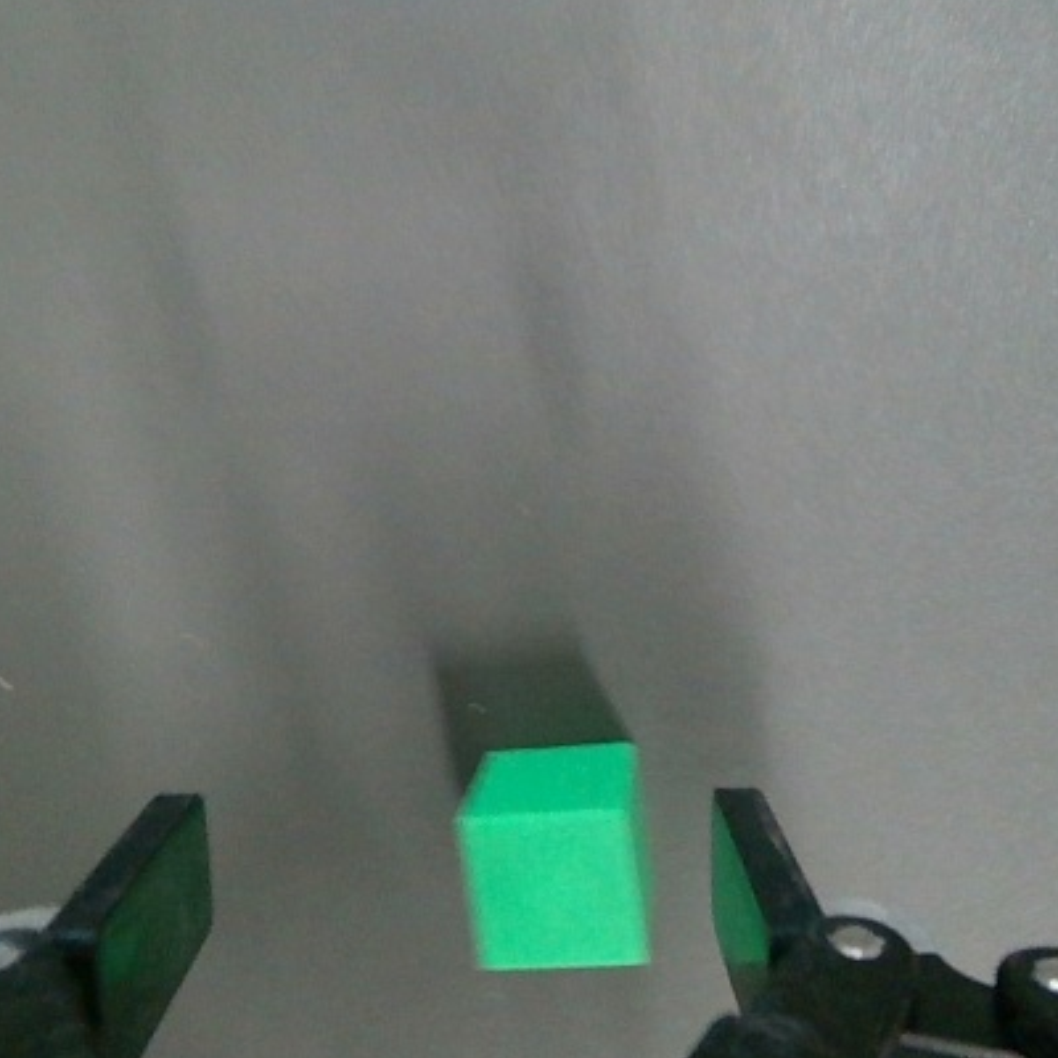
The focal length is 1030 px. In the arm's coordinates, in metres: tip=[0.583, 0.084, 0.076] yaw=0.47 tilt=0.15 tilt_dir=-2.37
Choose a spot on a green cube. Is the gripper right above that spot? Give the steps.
Green cube: at (559, 853)
Going straight down, the gripper lands at: (530, 707)
Gap right in the image ≈ 0.011 m
Gap up in the image ≈ -0.019 m
Image right, in the arm's axes = (cos(yaw), sin(yaw)) = (cos(0.47), sin(0.47)) = (0.892, 0.453)
Image up, in the arm's axes = (-sin(yaw), cos(yaw)) = (-0.453, 0.892)
Move = gap right × image right + gap up × image up = 0.011 × (0.892, 0.453) + (-0.019) × (-0.453, 0.892) = (0.018, -0.012) m
Target = tip + move = (0.583, 0.084) + (0.018, -0.012) = (0.601, 0.072) m
Length of the move = √(0.018² + (-0.012)²) = 0.022 m
Lined up (within 0.02 m)? 0.022 ≥ 0.02, so no
